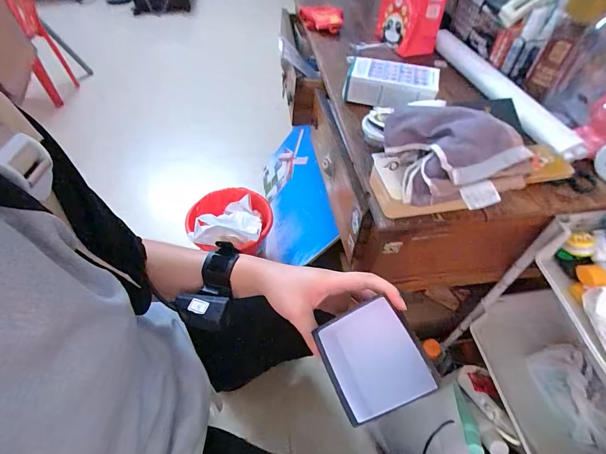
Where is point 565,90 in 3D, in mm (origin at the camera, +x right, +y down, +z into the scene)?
(433, -224, 543)

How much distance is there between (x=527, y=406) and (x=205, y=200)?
92.8 centimetres

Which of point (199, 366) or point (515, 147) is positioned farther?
point (199, 366)

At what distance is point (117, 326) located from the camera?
260mm

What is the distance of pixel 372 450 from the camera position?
769 millimetres

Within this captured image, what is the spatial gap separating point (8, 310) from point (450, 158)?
1.244 feet

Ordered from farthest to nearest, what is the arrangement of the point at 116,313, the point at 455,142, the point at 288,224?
the point at 288,224 → the point at 455,142 → the point at 116,313

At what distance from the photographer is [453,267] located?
56.1cm

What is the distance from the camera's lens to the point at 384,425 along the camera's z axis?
77.5cm

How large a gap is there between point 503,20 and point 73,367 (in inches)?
30.92

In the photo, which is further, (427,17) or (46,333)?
(427,17)

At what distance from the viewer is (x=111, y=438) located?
257 mm

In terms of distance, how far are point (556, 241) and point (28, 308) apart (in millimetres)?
575

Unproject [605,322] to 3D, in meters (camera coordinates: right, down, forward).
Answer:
(0.370, 0.117, 0.404)

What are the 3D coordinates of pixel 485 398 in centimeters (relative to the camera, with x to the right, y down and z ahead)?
(36.1, 34.0, 65.4)

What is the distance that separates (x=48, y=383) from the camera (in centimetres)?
20.3

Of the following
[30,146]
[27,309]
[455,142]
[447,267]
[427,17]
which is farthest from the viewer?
[427,17]

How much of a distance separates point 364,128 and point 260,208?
58.1 cm

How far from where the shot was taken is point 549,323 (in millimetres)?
658

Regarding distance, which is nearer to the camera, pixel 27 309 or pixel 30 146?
pixel 27 309

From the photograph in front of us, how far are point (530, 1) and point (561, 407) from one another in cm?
71.9

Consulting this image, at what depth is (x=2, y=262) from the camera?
0.589 feet

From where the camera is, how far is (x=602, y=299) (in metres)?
0.412
